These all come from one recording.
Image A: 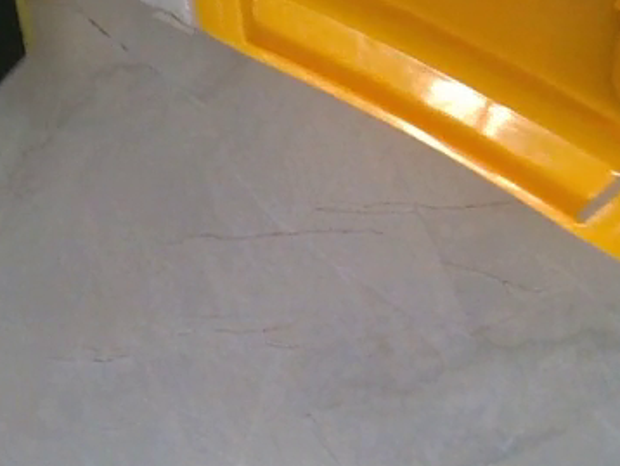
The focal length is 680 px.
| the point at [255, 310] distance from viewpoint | 0.220 meters. |
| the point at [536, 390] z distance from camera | 0.194 meters. |
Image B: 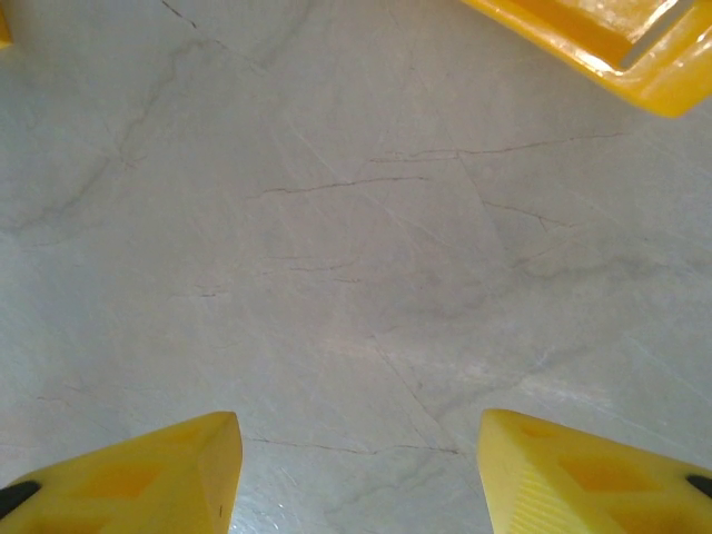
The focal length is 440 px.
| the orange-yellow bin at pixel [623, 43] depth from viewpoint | 0.104 meters. |
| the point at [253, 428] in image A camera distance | 0.227 meters. |
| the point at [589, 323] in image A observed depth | 0.187 meters. |
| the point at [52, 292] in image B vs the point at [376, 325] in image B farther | The point at [52, 292] in image B. |
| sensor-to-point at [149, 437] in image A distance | 0.243 meters. |
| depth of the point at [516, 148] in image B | 0.129 meters. |
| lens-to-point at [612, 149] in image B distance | 0.119 meters. |
